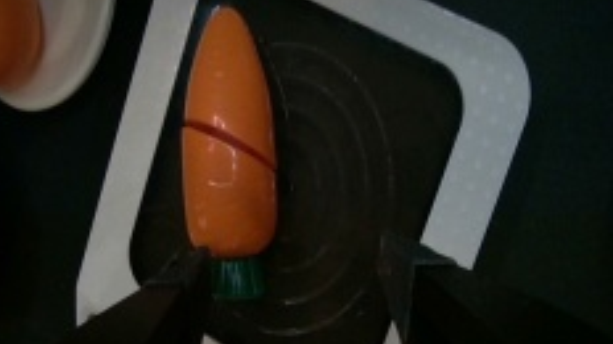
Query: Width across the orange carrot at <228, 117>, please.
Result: About 3.7 cm.
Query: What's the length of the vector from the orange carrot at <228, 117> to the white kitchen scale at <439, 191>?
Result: About 8.5 cm.
